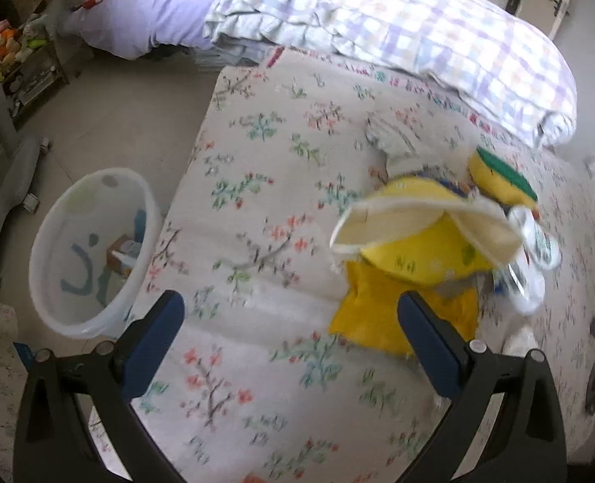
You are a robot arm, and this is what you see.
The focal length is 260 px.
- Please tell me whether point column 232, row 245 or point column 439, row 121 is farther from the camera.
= point column 439, row 121
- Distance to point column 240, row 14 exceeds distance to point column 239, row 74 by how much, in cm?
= 5.5
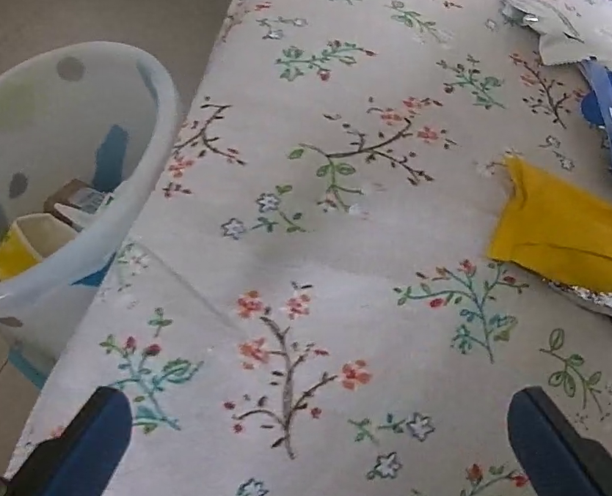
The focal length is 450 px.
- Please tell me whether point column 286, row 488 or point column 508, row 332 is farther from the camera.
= point column 508, row 332
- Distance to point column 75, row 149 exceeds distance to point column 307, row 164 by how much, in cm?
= 12.1
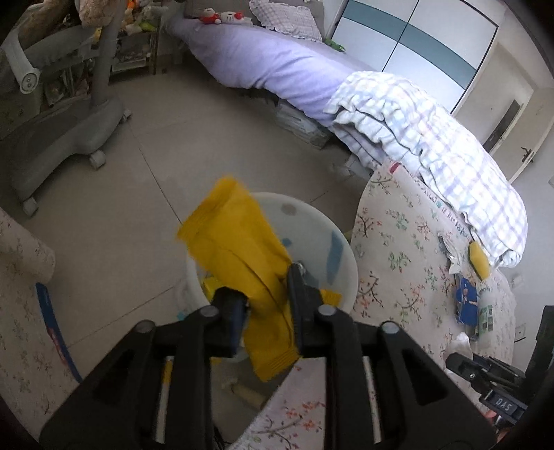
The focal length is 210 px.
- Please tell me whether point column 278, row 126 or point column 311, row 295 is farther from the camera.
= point column 278, row 126
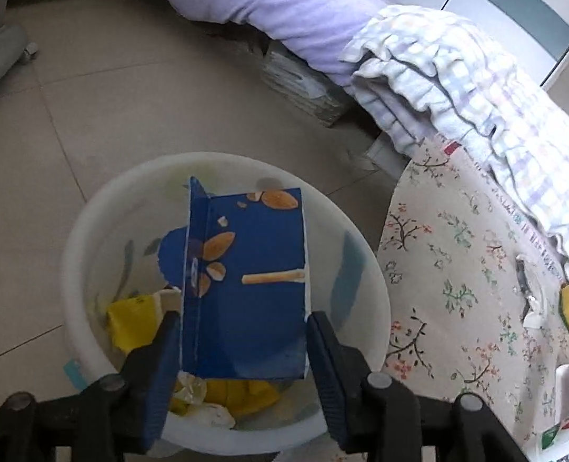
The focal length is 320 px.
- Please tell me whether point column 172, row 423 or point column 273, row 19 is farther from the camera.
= point column 273, row 19
